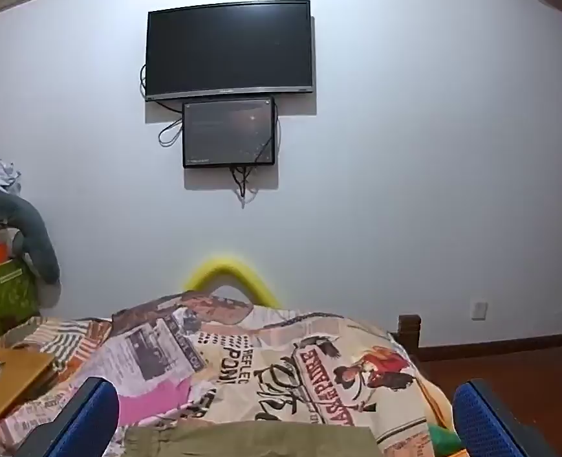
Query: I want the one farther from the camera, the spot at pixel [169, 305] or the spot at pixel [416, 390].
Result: spot at pixel [169, 305]
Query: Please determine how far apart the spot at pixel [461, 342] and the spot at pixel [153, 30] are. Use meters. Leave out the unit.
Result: 2.13
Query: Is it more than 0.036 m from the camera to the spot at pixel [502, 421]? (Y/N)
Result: Y.
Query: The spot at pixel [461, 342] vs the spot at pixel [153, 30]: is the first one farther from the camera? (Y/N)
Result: Y.
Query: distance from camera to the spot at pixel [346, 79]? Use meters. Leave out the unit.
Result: 1.69
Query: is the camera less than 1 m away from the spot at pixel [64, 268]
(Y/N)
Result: N.
